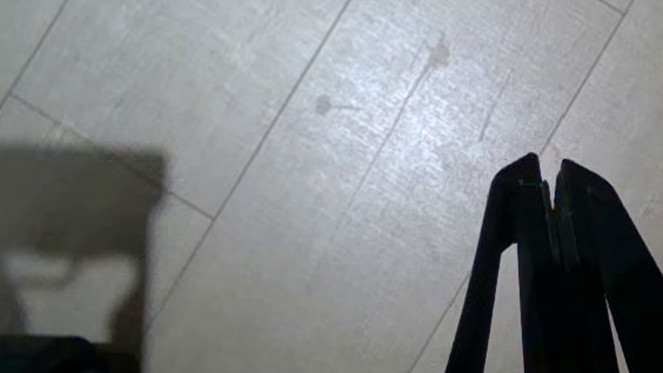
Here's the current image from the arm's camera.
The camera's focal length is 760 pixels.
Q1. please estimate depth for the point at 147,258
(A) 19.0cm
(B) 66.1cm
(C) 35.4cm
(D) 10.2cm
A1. B

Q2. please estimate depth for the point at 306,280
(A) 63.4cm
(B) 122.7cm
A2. A

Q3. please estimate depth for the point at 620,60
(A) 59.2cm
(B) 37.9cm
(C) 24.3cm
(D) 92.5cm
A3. A

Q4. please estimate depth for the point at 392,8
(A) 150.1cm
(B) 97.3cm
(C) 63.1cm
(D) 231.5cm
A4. C

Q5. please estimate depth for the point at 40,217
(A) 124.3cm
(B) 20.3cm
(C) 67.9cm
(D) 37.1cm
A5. C

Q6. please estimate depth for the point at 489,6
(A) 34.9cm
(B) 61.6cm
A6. B

